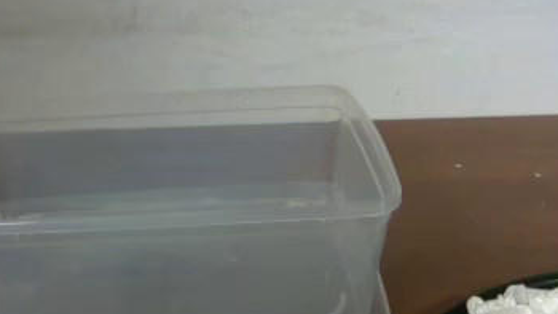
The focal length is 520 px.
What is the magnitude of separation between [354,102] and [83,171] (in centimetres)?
23.9

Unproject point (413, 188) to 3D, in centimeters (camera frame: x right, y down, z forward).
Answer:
(12.5, 3.0, 48.9)

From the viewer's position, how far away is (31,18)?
0.57 meters

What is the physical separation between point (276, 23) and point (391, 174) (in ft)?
1.10

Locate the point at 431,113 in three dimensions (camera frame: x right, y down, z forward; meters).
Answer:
(0.181, -0.050, 0.634)

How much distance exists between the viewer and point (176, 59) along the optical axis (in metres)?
0.59

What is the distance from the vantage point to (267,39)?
0.59m

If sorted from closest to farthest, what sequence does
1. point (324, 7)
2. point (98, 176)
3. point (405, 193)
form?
point (98, 176) → point (405, 193) → point (324, 7)

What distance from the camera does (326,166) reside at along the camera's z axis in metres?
0.45

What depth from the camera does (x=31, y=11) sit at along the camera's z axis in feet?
1.85

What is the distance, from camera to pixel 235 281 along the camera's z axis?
0.29 meters

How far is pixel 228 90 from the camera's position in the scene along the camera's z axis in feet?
2.00

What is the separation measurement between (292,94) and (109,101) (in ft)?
0.91

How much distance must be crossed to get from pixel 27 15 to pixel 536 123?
58.7 cm

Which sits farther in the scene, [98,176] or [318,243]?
[98,176]

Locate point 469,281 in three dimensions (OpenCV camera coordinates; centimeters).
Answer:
(13.5, 8.9, 37.0)

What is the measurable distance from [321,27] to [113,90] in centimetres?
25.0

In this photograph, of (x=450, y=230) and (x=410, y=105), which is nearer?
(x=450, y=230)

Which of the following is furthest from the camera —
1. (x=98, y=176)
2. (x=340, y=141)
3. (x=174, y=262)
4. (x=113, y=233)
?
(x=98, y=176)

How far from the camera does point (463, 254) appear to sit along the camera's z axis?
1.307 feet

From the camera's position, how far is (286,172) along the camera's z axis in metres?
0.46

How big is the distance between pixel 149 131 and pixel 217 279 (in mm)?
185

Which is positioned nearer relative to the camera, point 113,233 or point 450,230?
point 113,233
